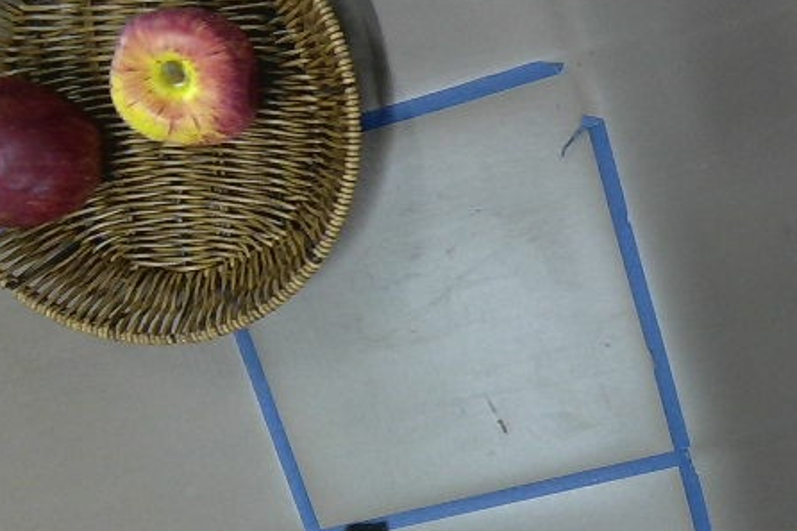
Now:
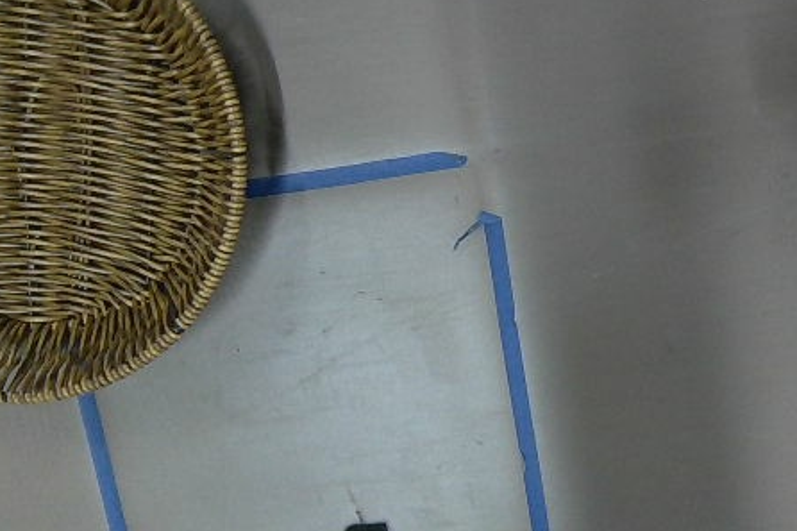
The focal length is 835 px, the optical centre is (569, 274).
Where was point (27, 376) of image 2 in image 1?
[190, 318]
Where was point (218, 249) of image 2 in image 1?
[343, 179]
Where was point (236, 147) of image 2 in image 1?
[346, 78]
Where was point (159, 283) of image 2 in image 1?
[294, 221]
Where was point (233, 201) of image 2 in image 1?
[350, 131]
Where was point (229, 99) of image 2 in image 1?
[334, 32]
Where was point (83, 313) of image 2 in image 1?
[229, 258]
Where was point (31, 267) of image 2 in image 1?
[179, 220]
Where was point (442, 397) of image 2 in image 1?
[566, 303]
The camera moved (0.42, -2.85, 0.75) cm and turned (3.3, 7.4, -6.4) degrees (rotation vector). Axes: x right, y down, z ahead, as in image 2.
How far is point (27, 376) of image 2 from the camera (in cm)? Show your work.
In image 1: (190, 318)
Lens distortion: small
Corrected for the turn = (190, 318) rotated by (-3.3, -7.4, 6.4) degrees = (44, 319)
Disparity in y = 319 - 376 = -57 px
Pixels from centre = 319 - 274 = 45 px
Depth = (focal length · move down - pixels from centre · move ahead) / disparity = (835 · (-2.85) - 45 · 0.75) / (-57) = (-2379.75 - 33.75) / (-57) = -2413.5 / (-57) = 42.3 cm
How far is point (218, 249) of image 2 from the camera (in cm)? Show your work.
In image 1: (343, 179)
Lens distortion: small
Corrected for the turn = (343, 179) rotated by (-3.3, -7.4, 6.4) degrees = (234, 193)
Disparity in y = 193 - 249 = -56 px
Pixels from centre = 193 - 274 = -81 px
Depth = (focal length · move down - pixels from centre · move ahead) / disparity = (835 · (-2.85) - (-81) · 0.75) / (-56) = (-2379.75 - (-60.75)) / (-56) = -2319 / (-56) = 41.4 cm
